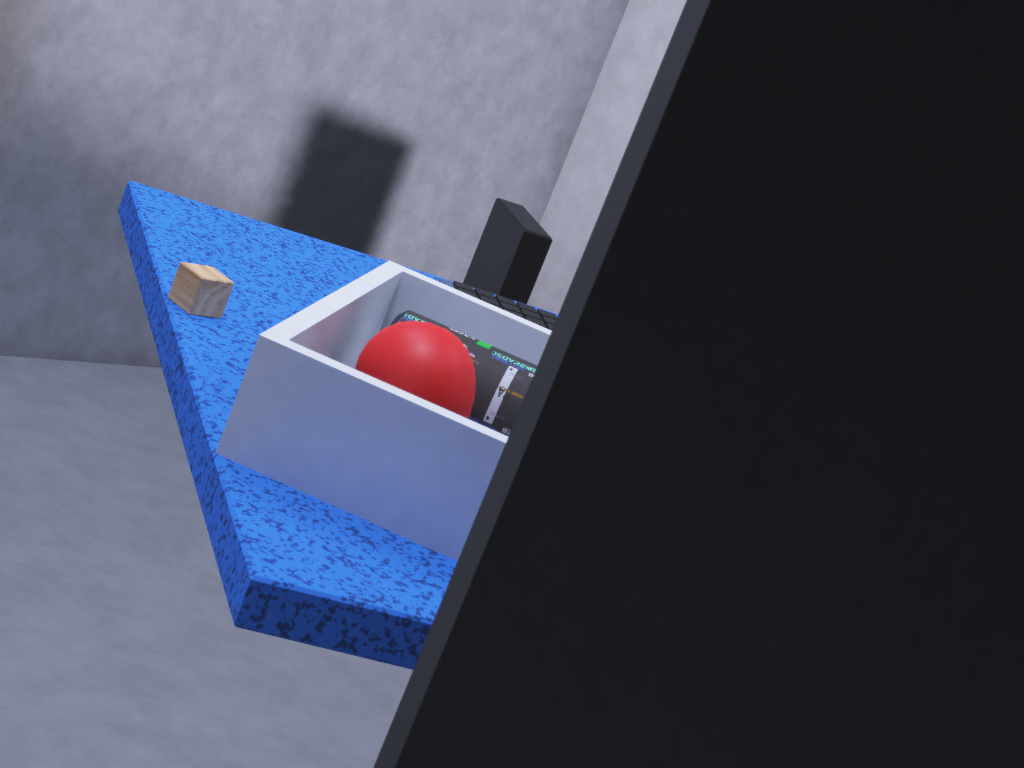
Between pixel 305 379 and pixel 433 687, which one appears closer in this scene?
pixel 433 687

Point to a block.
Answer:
(200,290)

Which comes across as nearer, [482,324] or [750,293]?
[750,293]

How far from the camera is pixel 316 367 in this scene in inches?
47.80

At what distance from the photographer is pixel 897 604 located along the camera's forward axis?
0.828 m

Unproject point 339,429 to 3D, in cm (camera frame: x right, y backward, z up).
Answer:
(-9.7, -121.9, -2.6)

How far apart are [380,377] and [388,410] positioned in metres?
0.063

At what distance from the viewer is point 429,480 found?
1.214m

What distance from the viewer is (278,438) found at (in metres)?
1.227

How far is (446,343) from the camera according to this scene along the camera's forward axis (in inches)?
50.50

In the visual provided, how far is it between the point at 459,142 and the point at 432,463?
11.070ft

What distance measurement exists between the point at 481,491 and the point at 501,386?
15.5cm

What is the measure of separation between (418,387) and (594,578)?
0.487 m

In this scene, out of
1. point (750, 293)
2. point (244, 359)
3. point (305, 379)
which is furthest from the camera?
point (244, 359)

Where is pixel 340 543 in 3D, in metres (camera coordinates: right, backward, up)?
(-0.093, -1.177, -0.087)

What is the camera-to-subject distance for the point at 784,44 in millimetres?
735

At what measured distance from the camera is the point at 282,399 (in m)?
1.222

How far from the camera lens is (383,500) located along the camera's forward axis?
1222 millimetres
